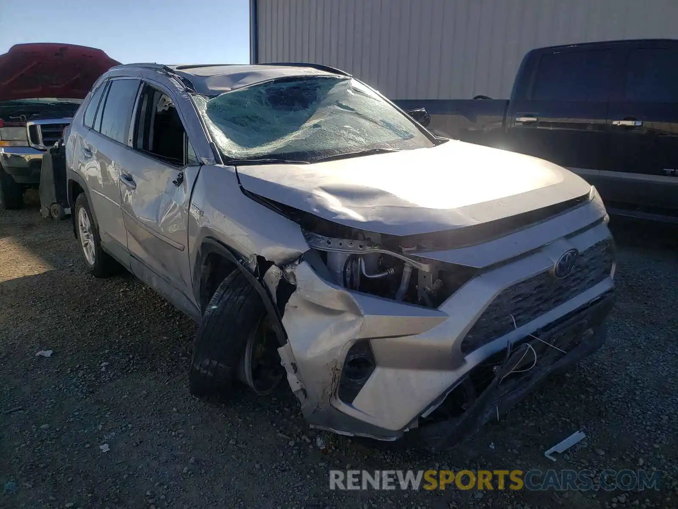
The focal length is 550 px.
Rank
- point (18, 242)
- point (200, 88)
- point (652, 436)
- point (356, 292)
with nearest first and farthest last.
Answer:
point (356, 292), point (652, 436), point (200, 88), point (18, 242)

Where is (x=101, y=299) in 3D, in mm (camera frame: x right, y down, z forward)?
(-1973, 375, 4555)

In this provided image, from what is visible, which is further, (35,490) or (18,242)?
(18,242)

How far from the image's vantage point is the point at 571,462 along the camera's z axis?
2502mm

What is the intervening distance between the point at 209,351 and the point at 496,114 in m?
4.78

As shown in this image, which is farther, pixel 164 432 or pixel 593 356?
pixel 593 356

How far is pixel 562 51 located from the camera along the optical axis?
5.91m

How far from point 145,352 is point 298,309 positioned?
6.12 feet

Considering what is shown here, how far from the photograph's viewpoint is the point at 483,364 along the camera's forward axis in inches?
85.7

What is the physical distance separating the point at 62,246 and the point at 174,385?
3791 millimetres

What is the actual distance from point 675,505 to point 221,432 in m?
2.04

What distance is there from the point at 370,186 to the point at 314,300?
608mm

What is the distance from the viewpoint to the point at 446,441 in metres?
2.18

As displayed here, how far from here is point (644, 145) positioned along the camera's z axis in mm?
5168

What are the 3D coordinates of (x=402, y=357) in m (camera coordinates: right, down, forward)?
(0.24, 0.39, 2.06)

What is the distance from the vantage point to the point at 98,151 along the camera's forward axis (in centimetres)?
421

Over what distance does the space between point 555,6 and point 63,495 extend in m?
8.96

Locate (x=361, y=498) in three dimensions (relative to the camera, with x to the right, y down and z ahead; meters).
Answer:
(0.10, 1.04, 2.34)

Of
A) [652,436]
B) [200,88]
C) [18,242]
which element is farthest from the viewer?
[18,242]

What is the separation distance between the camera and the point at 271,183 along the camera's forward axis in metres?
2.48

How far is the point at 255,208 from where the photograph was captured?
2469mm

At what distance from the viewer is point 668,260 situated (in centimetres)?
517
